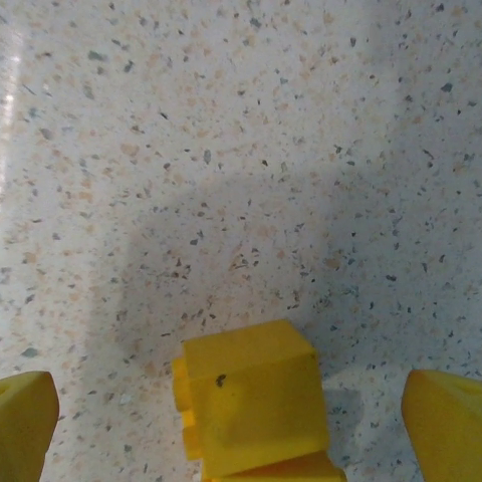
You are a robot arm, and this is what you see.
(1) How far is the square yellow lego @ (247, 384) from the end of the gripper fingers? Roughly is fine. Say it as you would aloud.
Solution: Two centimetres.
